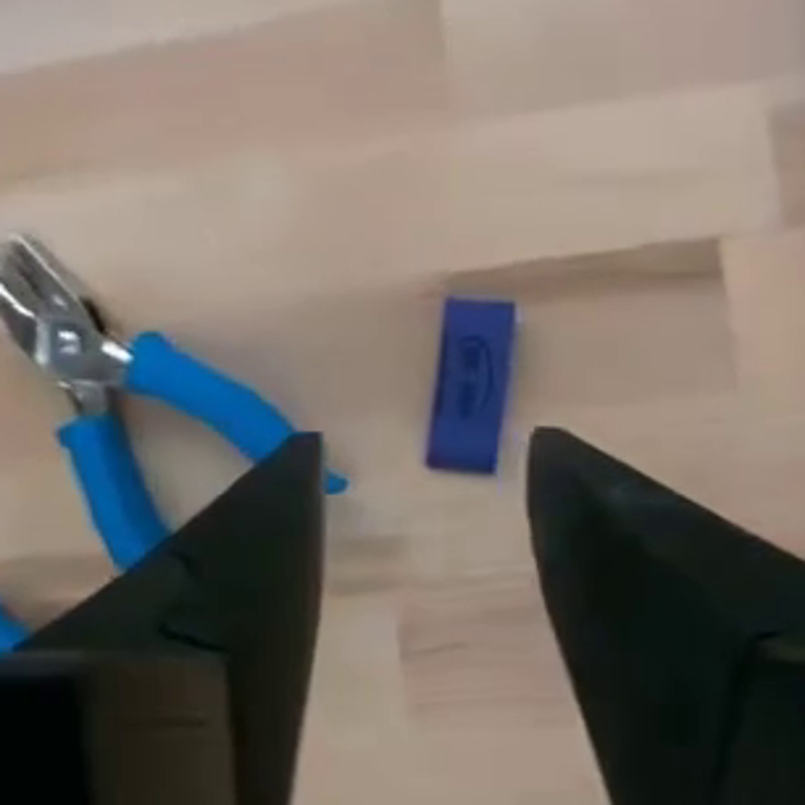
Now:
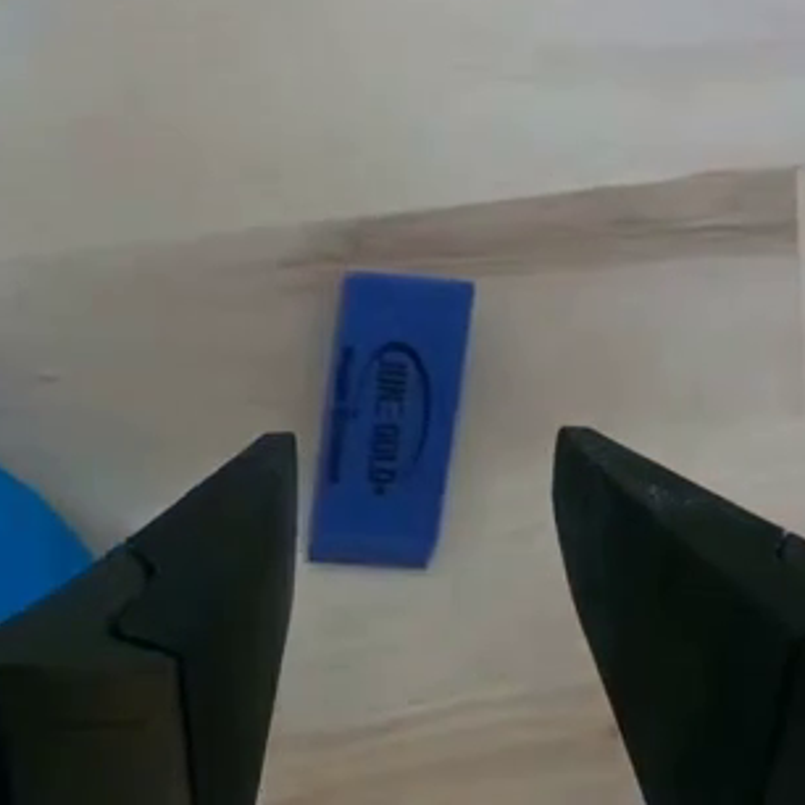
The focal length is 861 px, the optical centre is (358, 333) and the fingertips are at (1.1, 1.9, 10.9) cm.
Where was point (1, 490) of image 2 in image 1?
[260, 409]
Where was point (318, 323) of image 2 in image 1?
[434, 325]
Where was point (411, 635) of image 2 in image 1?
[487, 520]
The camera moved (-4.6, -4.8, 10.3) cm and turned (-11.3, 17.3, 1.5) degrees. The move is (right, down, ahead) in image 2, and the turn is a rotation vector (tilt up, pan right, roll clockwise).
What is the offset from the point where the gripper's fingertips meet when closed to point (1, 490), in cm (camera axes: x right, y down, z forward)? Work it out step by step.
Same point in image 1: (260, 409)
Lens distortion: small
With the camera's turn undone = (260, 409) rotated by (11.3, -17.3, -1.5) degrees = (-23, 243)
Parallax in y = 243 - 490 = -247 px
Pixels from centre = 243 - 333 = -90 px
Depth = (focal length * move down - pixels from centre * move ahead) / parallax = (861 * (-4.8) - (-90) * 10.3) / (-247) = (-4132.8 - (-927)) / (-247) = -3205.8 / (-247) = 13.0 cm
Right of the camera = (x - centre x) * depth / focal length = (1 - 358) * 13.0 / 861 = -5.4 cm
Down from the camera = (y - centre y) * depth / focal length = (490 - 333) * 13.0 / 861 = 2.4 cm
Offset = (right, down, depth) - fingertips = (-5.4, 2.4, 13.0) - (1.1, 1.9, 10.9) = (-6.5, 0.5, 2.1) cm
Would the fingertips close on that exact spot? no
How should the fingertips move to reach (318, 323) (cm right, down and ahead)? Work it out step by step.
Same point in image 1: (434, 325)
Lens distortion: small
With the camera's turn undone = (434, 325) rotated by (11.3, -17.3, -1.5) degrees = (166, 151)
Parallax in y = 151 - 323 = -172 px
Pixels from centre = 151 - 333 = -182 px
Depth = (focal length * move down - pixels from centre * move ahead) / parallax = (861 * (-4.8) - (-182) * 10.3) / (-172) = (-4132.8 - (-1874.6)) / (-172) = -2258.2 / (-172) = 13.1 cm
Right of the camera = (x - centre x) * depth / focal length = (318 - 358) * 13.1 / 861 = -0.6 cm
Down from the camera = (y - centre y) * depth / focal length = (323 - 333) * 13.1 / 861 = -0.2 cm
Offset = (right, down, depth) - fingertips = (-0.6, -0.2, 13.1) - (1.1, 1.9, 10.9) = (-1.7, -2.1, 2.2) cm
Would the fingertips close on that exact spot? no
